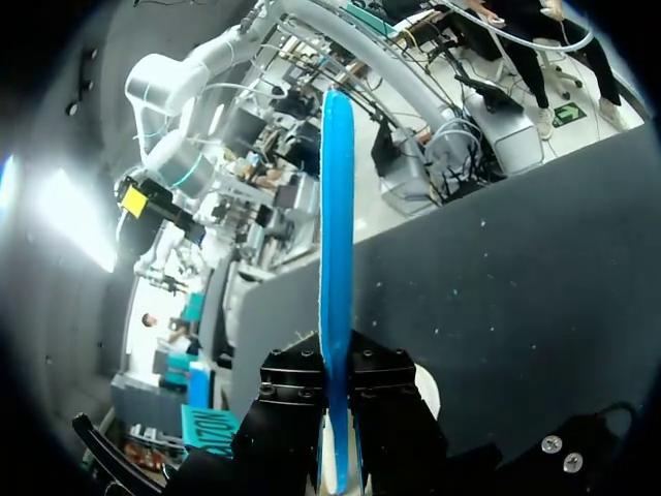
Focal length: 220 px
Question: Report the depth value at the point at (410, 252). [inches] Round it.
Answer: around 9 in

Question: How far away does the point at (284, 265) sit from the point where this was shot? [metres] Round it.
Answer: around 2.24 m

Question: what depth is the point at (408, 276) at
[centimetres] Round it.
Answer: around 21 cm

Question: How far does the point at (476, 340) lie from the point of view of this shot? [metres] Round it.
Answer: around 0.13 m

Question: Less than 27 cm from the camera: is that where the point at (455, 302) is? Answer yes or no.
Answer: yes

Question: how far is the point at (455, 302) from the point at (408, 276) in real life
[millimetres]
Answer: around 60 mm

